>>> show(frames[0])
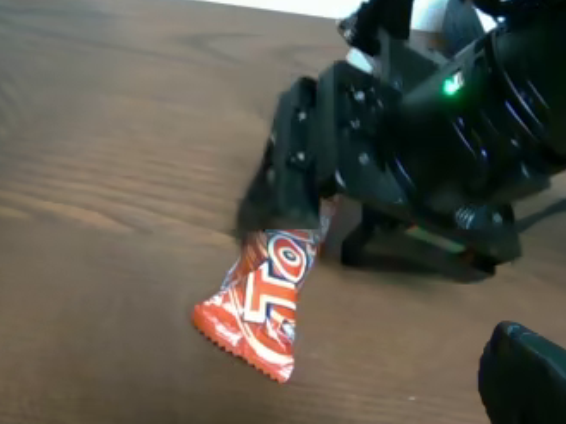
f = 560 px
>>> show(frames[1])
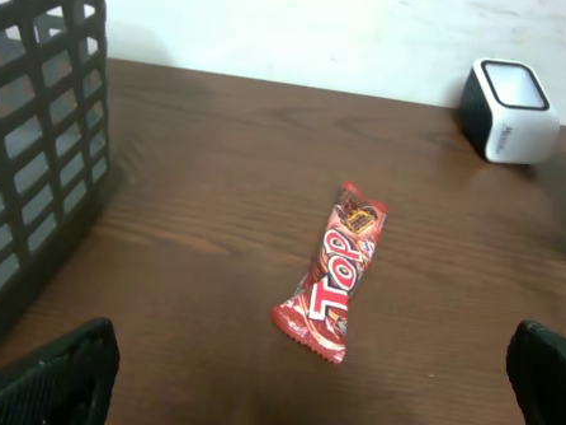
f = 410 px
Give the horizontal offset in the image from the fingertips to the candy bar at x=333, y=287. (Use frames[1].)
Right: 16 mm.
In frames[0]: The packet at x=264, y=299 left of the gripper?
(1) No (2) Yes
(1)
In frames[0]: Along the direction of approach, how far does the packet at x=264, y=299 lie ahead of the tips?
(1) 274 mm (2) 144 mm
(2)
